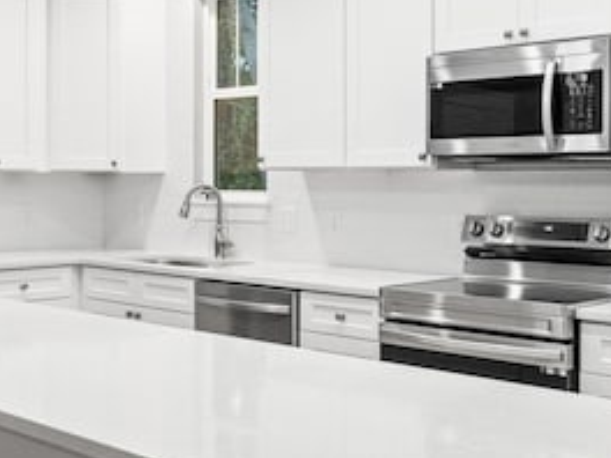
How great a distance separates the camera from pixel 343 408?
1.85m

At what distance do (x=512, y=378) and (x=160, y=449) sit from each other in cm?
211

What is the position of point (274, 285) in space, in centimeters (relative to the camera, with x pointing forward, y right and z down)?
(422, -13, 23)

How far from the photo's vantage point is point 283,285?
4.17 meters

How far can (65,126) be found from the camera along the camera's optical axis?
5285 millimetres

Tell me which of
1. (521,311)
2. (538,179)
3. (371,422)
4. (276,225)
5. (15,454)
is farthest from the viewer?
(276,225)

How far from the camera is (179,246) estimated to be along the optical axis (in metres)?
5.48

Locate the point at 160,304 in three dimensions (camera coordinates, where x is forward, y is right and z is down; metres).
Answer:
(4.70, -0.67, 0.35)

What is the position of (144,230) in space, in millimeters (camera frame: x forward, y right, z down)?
(5676, -909, 6)

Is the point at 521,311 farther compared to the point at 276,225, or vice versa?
the point at 276,225

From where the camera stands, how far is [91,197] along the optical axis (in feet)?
19.3

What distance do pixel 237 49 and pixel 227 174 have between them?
0.67 m

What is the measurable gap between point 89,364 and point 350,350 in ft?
6.17

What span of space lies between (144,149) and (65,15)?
0.83 metres

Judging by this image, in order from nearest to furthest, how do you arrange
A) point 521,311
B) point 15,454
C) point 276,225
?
1. point 15,454
2. point 521,311
3. point 276,225

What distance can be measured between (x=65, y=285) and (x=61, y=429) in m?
3.47

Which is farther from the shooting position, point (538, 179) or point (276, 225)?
point (276, 225)

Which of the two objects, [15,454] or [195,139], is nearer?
[15,454]

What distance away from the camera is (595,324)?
3291 mm

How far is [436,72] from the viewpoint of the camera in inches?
155

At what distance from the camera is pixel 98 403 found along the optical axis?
6.09 feet

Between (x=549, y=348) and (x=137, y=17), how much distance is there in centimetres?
302

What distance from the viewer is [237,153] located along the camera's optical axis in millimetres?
5364
